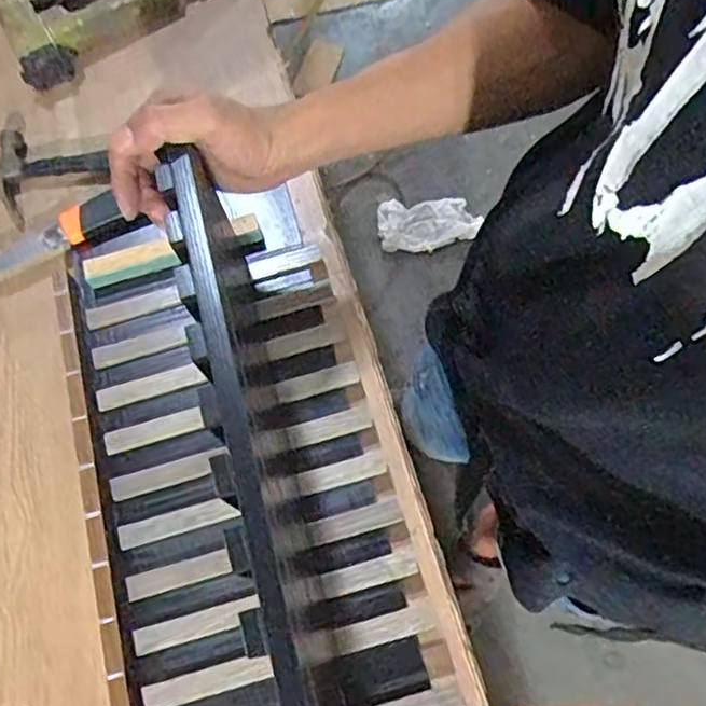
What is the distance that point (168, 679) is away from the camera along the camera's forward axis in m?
0.473

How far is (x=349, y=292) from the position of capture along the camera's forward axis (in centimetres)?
60.3

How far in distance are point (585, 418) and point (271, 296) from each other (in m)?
0.312

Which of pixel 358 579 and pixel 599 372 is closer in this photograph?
pixel 599 372

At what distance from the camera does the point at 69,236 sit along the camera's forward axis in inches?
23.10

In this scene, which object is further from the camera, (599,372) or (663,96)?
(599,372)

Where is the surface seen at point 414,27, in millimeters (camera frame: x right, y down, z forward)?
(198, -1054, 2221)

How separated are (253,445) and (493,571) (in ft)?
3.023

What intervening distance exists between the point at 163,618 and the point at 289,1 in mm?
2054

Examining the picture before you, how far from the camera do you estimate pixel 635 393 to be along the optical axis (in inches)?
11.85

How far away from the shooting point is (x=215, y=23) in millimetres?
747

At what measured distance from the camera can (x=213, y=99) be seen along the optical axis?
415mm

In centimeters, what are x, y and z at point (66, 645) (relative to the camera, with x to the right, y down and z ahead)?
(-20.8, 21.2, 49.9)

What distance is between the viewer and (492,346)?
442 millimetres

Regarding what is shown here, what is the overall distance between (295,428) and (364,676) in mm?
179

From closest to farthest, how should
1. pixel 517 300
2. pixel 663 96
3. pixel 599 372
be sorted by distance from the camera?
pixel 663 96 → pixel 599 372 → pixel 517 300

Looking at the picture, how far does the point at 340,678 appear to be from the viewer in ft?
1.559

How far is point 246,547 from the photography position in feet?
1.655

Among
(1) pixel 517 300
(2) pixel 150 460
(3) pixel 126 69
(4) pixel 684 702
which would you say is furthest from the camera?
(4) pixel 684 702

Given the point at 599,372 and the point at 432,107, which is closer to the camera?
the point at 599,372

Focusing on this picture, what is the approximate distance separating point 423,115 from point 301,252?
170 millimetres

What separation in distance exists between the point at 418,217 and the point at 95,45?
112.8 centimetres

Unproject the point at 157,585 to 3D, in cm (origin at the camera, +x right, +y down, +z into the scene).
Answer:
(-14.0, 16.7, 49.5)
